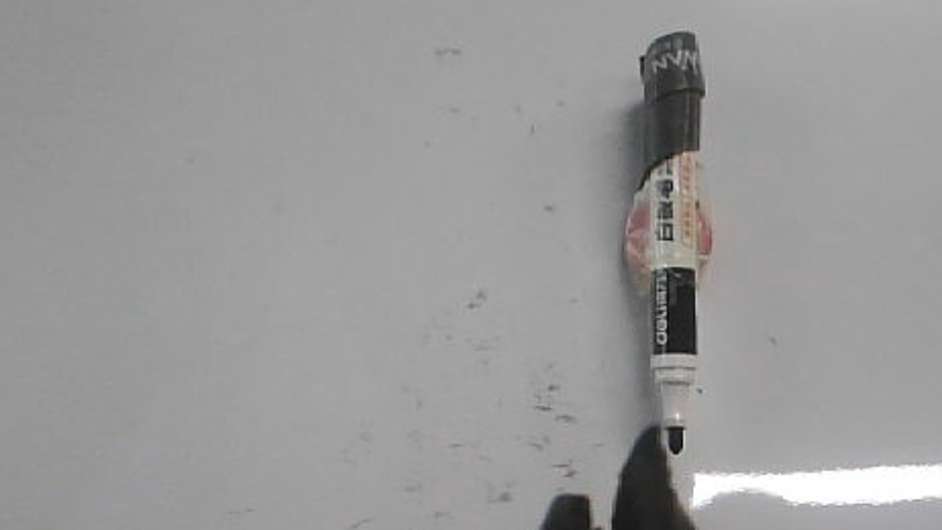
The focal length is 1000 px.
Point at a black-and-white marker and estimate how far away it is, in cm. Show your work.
Location: (673, 241)
Endpoints: (672, 35), (678, 451)
Size in the image = sqrt((678 - 672)^2 + (451 - 35)^2) = 416 px
Actual size: about 13.5 cm
Distance = focal length * actual size / size in the image = 1000 * 13.5 / 416 = 32.5 cm
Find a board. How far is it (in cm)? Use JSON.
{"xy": [229, 198], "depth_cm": 34.8}
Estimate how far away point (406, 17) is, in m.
0.36
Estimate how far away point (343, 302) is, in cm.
34.0
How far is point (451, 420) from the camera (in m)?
0.33
